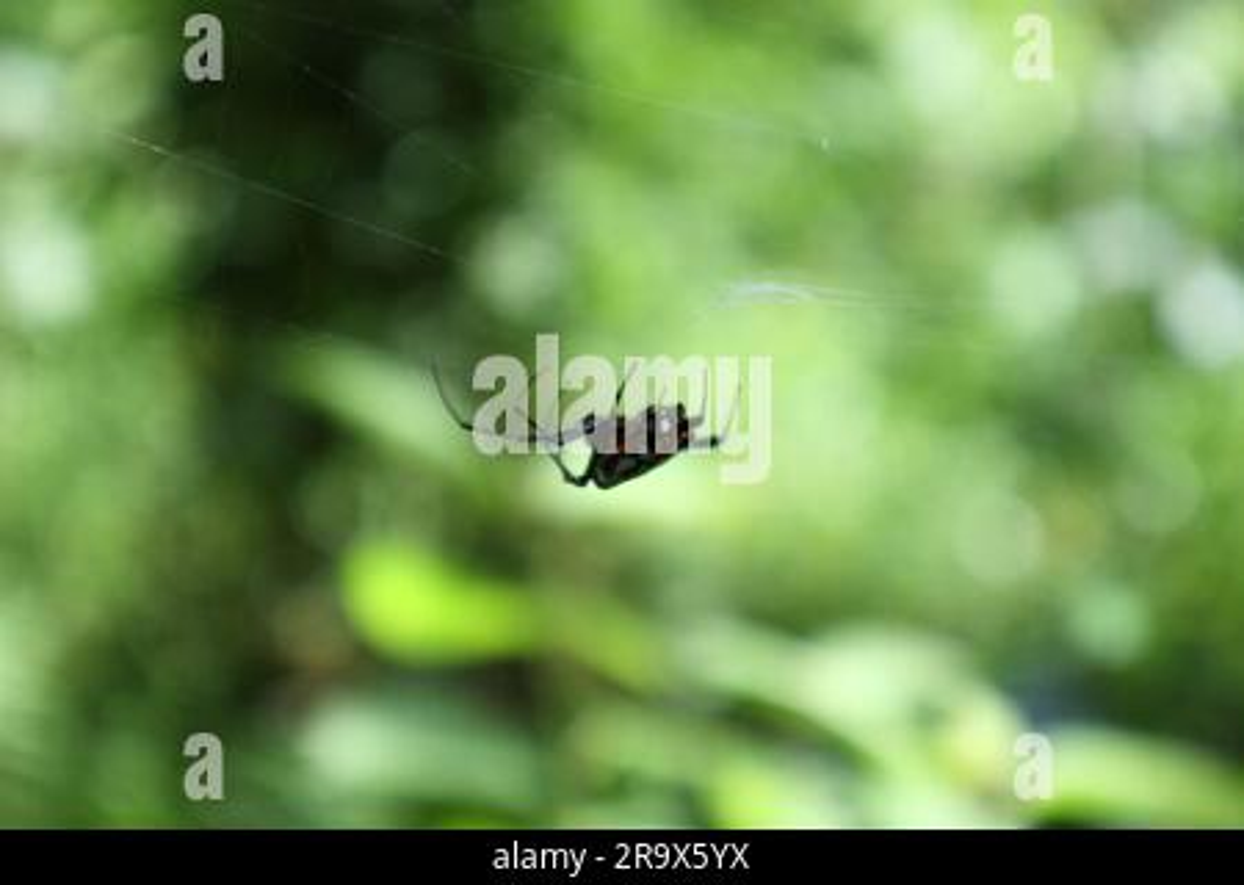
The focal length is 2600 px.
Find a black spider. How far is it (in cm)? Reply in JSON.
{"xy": [615, 441], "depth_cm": 15.5}
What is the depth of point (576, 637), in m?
0.18
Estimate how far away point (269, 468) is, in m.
0.20
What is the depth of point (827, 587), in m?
0.20
